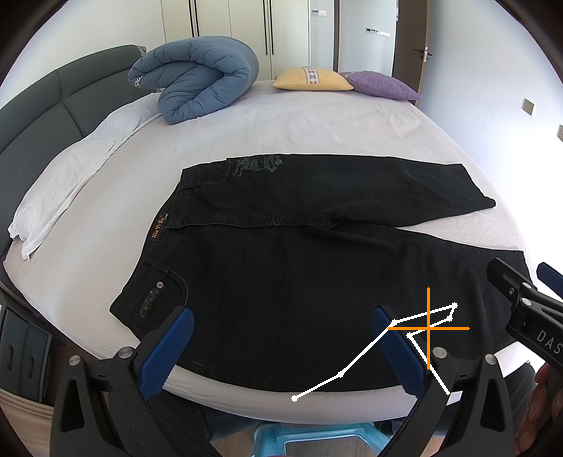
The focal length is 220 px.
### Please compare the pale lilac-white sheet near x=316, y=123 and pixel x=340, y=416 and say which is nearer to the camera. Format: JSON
{"answer": "pixel x=340, y=416"}

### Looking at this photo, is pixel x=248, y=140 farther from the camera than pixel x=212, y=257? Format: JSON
{"answer": true}

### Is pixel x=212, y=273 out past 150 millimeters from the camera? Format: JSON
{"answer": true}

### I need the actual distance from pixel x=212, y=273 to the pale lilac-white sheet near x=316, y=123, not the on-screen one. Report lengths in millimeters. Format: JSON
{"answer_mm": 560}

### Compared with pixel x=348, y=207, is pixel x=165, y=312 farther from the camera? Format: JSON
{"answer": false}

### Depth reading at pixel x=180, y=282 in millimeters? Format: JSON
{"answer_mm": 279}

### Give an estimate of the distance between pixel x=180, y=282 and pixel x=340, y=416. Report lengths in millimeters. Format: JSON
{"answer_mm": 274}

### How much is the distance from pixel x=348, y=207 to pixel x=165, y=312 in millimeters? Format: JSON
{"answer_mm": 321}

